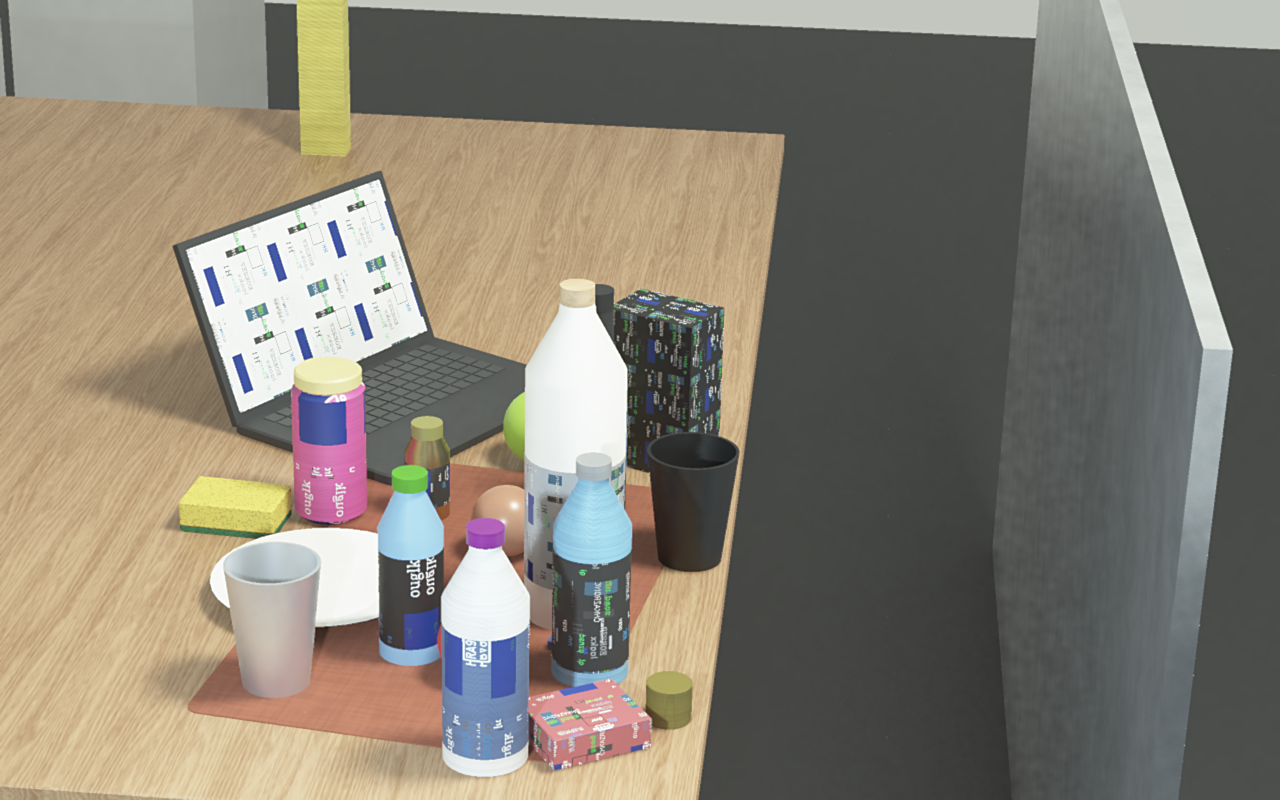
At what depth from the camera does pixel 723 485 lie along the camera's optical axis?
2368 millimetres

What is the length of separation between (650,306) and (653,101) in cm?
358.1

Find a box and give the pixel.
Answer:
(586, 724)

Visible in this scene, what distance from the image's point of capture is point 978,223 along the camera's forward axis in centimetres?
533.5

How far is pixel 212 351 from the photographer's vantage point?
2650mm

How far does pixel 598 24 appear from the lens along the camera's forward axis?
6.740 metres

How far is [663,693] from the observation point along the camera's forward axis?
6.968ft

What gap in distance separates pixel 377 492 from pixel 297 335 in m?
0.274

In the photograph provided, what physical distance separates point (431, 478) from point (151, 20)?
288.2 cm

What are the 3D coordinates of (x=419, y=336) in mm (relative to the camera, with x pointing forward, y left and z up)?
(2884, 246, 71)

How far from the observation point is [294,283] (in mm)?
2748

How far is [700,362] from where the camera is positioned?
2553 mm

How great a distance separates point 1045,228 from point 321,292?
3.210 ft

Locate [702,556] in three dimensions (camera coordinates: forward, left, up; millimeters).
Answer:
(2395, -58, -145)

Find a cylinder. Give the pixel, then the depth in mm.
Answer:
(669, 699), 2125 mm

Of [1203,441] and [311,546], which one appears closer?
[1203,441]

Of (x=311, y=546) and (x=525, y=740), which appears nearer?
(x=525, y=740)

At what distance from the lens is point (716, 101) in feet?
20.049

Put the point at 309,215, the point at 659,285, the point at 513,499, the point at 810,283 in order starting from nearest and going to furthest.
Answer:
1. the point at 513,499
2. the point at 309,215
3. the point at 659,285
4. the point at 810,283
